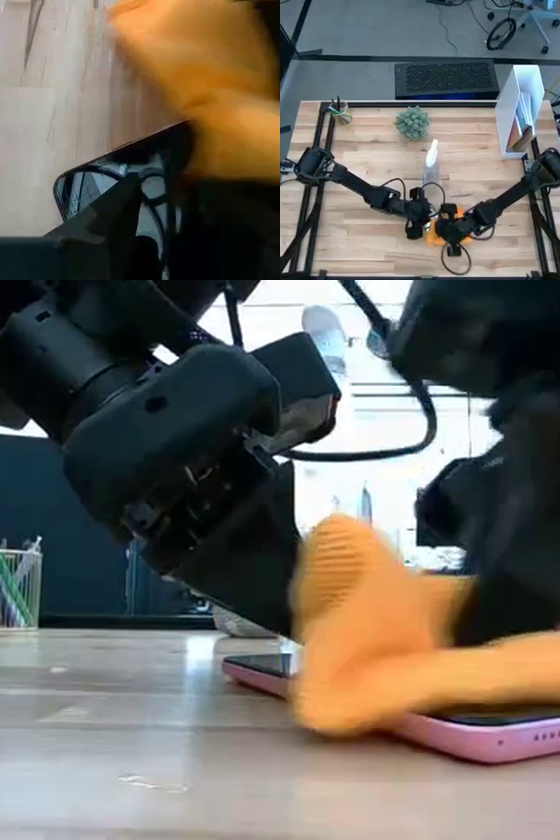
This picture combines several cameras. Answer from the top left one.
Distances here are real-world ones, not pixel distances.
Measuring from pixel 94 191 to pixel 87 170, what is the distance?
0.44 inches

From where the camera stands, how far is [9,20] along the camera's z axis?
0.16 meters

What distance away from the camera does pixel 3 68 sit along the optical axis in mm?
146

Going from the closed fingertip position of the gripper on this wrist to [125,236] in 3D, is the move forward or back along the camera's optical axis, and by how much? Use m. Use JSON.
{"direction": "back", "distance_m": 0.031}

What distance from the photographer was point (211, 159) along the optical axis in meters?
0.11

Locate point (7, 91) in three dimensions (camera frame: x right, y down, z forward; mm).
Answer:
(-72, -26, 138)

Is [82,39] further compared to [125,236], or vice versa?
[82,39]

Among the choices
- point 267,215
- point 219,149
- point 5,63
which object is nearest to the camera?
point 267,215

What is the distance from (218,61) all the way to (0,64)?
122mm

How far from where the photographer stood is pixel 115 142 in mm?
131

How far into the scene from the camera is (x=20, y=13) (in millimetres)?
166

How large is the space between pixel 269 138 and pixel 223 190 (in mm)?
32

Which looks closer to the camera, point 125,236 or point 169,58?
point 125,236

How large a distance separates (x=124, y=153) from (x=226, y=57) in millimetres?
72

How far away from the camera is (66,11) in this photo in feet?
0.55

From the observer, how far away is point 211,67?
128mm

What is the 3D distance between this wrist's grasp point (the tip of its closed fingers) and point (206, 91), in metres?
0.05

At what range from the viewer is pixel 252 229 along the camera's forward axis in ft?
0.20

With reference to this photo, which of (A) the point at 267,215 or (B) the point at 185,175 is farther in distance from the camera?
(B) the point at 185,175

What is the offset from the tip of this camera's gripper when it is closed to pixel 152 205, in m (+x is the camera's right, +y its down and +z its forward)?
(-0.007, 0.009, 0.003)

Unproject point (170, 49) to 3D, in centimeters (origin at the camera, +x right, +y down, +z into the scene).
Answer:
(1.6, -4.8, 13.4)

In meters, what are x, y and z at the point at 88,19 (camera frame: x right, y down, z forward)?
(-0.034, -0.079, 0.165)

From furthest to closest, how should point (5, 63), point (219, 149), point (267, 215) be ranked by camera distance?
point (5, 63) → point (219, 149) → point (267, 215)

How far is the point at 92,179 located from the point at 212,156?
2.17 inches

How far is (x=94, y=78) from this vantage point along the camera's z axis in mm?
146

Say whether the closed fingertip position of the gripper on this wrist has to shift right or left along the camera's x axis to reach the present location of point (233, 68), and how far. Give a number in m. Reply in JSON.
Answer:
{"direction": "right", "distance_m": 0.034}

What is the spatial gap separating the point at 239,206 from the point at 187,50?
3.50 inches
